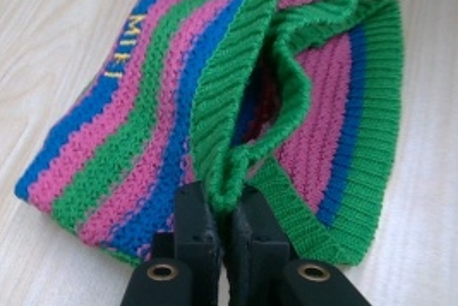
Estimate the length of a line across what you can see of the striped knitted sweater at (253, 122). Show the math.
Real size ≈ 14.2 cm
Edges: (57, 122), (395, 122)
Size in the image = 395 - 57 = 338 px
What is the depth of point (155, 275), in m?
0.072
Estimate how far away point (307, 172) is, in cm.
15.1
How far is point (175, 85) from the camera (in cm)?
12.0
